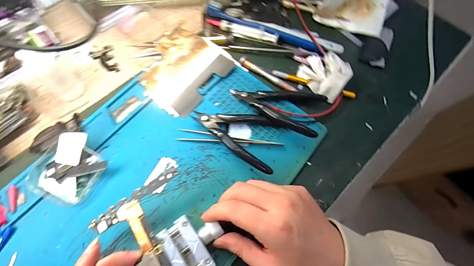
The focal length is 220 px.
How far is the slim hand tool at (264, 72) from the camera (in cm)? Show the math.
Edges: (240, 58), (295, 91)
Real size parallel to the image plane ~ 9.1 cm
Apparent size = sqrt((295 - 240)**2 + (91 - 58)**2) = 64 px
Depth = focal length * real size / apparent size = 220 * 9.1 / 64 = 31.3 cm
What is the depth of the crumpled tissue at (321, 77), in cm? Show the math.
Edges: (306, 58), (345, 85)
Real size parallel to the image plane ~ 6.7 cm
Apparent size = sqrt((345 - 306)**2 + (85 - 58)**2) = 47 px
Depth = focal length * real size / apparent size = 220 * 6.7 / 47 = 31.4 cm
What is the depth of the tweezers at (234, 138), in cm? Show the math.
Edges: (176, 139), (283, 145)
Real size parallel to the image plane ~ 13.6 cm
Apparent size = sqrt((283 - 176)**2 + (145 - 139)**2) = 107 px
Depth = focal length * real size / apparent size = 220 * 13.6 / 107 = 28.0 cm
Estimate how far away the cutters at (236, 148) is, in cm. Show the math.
Edges: (199, 112), (271, 174)
Real size parallel to the image plane ~ 11.9 cm
Apparent size = sqrt((271 - 199)**2 + (174 - 112)**2) = 95 px
Depth = focal length * real size / apparent size = 220 * 11.9 / 95 = 27.6 cm
